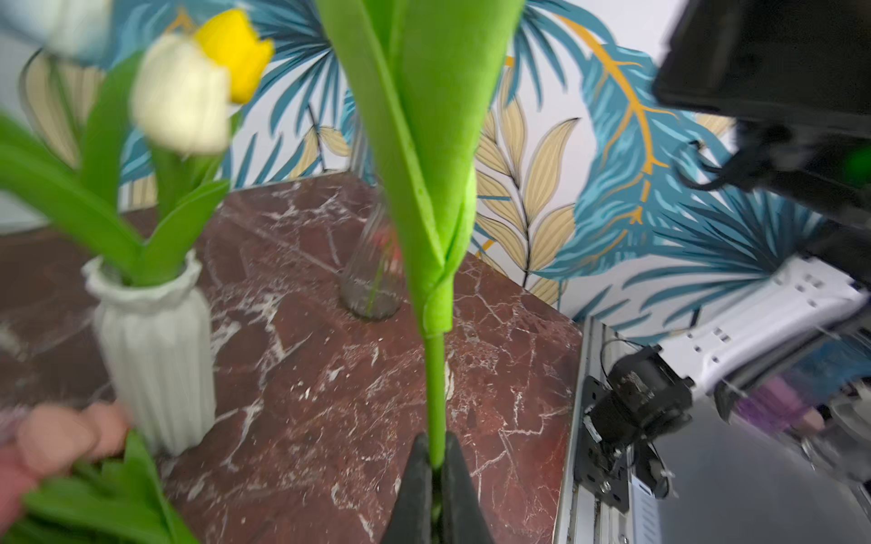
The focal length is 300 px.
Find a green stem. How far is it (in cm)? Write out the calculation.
Position in the image: (433, 344)
Edges: (433, 335), (440, 468)
Apparent size = √((440 - 433)² + (468 - 335)²) = 133 px
Real size ≈ 3.4 cm
Distance = focal length · real size / apparent size = 300 · 3.4 / 133 = 7.7 cm
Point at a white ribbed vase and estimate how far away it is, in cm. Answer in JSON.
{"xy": [152, 323], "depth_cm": 19.4}
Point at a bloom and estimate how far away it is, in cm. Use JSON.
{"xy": [228, 40], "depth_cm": 16.4}
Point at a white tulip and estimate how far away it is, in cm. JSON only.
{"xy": [179, 95], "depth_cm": 12.8}
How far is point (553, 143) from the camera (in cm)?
64.7
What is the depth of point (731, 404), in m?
0.620
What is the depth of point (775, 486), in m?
0.519
